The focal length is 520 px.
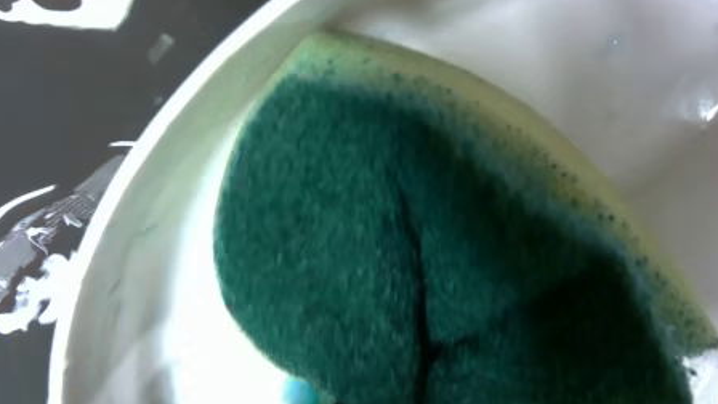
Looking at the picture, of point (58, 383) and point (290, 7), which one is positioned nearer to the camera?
point (290, 7)

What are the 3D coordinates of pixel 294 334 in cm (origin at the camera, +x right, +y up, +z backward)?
(-0.9, -1.9, -7.6)

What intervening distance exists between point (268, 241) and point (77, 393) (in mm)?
54

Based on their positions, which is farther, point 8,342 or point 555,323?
point 8,342

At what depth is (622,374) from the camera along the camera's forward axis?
0.07m

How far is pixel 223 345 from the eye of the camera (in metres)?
0.10

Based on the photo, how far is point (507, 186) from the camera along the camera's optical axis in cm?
7.1

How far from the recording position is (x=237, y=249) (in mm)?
81

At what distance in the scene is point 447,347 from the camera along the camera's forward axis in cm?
7.1

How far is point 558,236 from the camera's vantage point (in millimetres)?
70

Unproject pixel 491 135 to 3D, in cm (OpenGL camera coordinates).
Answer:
(1.9, 1.0, -7.4)

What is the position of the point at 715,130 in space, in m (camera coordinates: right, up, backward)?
(0.065, 0.013, -0.090)

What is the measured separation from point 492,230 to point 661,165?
45 millimetres

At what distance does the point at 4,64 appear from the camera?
0.265ft

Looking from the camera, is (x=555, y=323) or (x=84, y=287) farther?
(x=84, y=287)

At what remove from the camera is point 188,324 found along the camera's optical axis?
3.90 inches

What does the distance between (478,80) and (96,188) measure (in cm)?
6.3

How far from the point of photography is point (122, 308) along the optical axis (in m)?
0.10

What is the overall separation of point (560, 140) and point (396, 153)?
0.03m

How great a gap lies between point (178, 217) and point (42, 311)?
32 mm

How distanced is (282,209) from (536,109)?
0.147 ft
